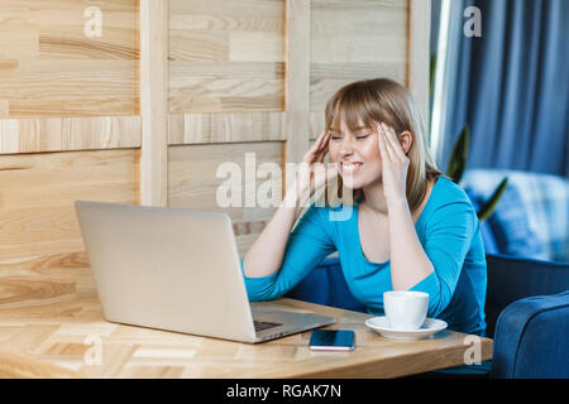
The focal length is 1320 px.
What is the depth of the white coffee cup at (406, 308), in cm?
247.5
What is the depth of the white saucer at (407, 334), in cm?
247.4
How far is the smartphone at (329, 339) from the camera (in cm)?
244.2
